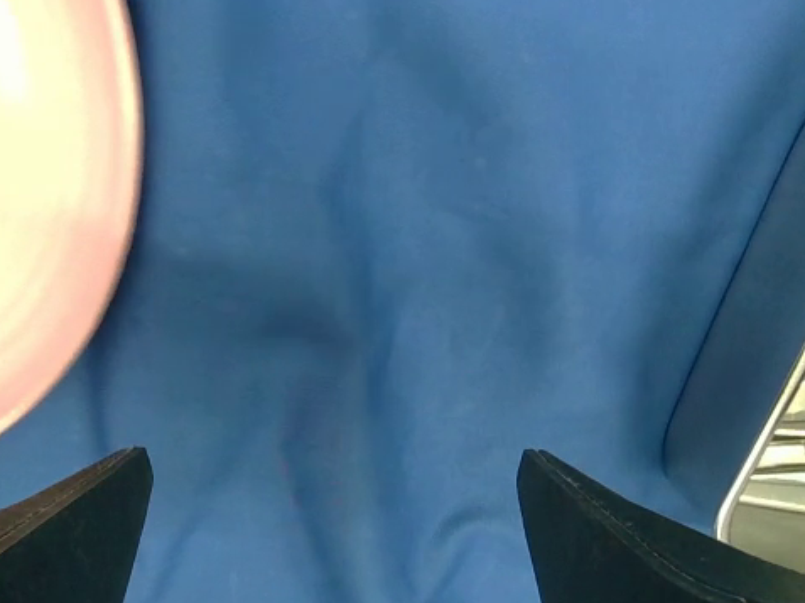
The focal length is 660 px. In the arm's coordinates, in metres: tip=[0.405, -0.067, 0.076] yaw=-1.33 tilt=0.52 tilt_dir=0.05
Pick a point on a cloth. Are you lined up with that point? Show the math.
Cloth: pixel (451, 200)
Where the gripper would land: (319, 379)
Error right in the picture ≈ 0.037 m
Error up in the picture ≈ 0.053 m
Picture right, in the arm's axes = (cos(yaw), sin(yaw)) = (cos(-1.33), sin(-1.33)) = (0.238, -0.971)
Picture up, in the arm's axes = (-sin(yaw), cos(yaw)) = (0.971, 0.238)
Move = error right × picture right + error up × picture up = 0.037 × (0.238, -0.971) + 0.053 × (0.971, 0.238) = (0.060, -0.023) m
Goal = tip + move = (0.405, -0.067) + (0.060, -0.023) = (0.465, -0.090) m
Distance to move = √(0.060² + (-0.023)²) = 0.064 m
Lined up (within 0.02 m)? 0.064 ≥ 0.02, so no
